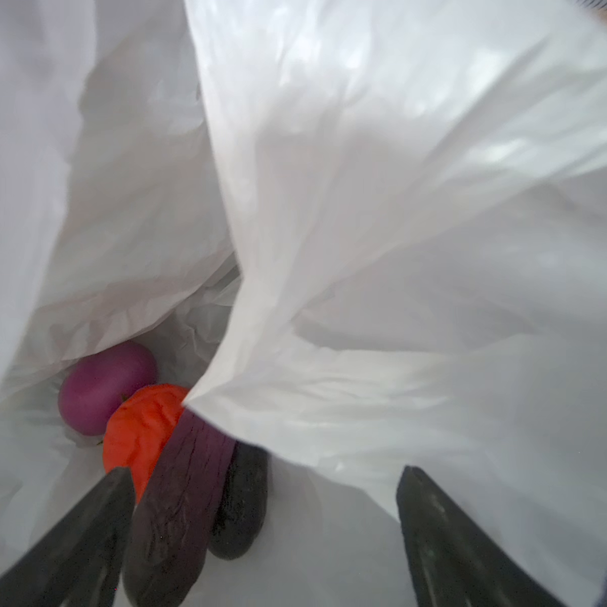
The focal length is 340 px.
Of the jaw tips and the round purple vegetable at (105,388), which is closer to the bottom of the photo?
the jaw tips
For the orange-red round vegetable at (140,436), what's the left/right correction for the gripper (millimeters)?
left 79 millimeters
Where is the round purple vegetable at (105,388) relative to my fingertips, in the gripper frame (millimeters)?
left 119 millimeters, then down 92 millimeters, then forward 142 millimeters
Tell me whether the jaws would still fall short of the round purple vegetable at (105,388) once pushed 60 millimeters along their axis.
yes
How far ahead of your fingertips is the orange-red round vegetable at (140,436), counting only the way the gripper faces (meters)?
0.100 meters
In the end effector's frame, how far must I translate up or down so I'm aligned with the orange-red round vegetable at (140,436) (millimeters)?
down 93 millimeters
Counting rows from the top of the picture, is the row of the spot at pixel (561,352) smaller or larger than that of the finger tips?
smaller
